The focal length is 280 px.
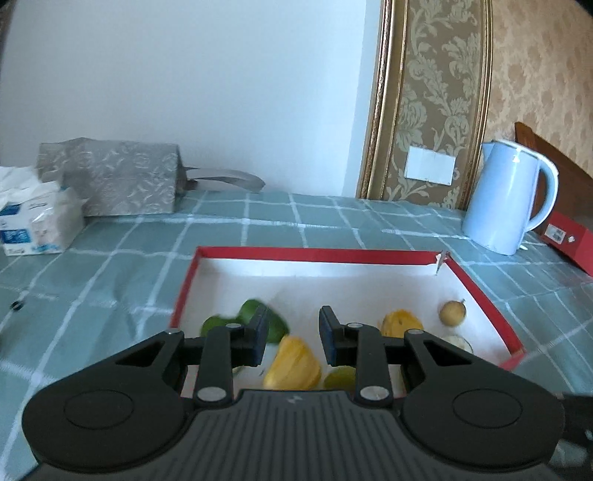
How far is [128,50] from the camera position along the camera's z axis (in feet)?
1.664

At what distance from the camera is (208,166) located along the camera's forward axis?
70.8 centimetres

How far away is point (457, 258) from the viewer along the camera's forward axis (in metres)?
0.423

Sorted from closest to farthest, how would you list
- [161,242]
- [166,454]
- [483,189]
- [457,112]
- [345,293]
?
1. [166,454]
2. [345,293]
3. [161,242]
4. [483,189]
5. [457,112]

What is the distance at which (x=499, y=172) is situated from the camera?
0.447 metres

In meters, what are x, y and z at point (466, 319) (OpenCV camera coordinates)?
(0.203, 0.086, 0.273)

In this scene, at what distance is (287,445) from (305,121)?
75.1cm

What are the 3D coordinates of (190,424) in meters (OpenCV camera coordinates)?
(-0.023, 0.040, 0.050)

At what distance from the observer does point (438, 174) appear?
72.1 centimetres

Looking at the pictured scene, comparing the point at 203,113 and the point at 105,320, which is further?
the point at 203,113

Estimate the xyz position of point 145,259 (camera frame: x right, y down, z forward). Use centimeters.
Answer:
(-18.7, 1.7, 31.5)

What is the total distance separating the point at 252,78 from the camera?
0.619m

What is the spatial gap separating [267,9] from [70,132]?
2.155 ft

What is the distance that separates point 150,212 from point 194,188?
0.160 meters

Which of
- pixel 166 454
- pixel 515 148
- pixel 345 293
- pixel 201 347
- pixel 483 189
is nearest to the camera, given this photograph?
pixel 166 454

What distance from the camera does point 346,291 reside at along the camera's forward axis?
0.306 meters

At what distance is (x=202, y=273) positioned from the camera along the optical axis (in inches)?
11.62

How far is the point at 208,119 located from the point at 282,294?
0.569 m

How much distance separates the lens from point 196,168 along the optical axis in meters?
0.514

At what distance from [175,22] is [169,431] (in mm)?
830

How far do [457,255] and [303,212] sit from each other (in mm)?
294

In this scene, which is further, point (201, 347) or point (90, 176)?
point (90, 176)
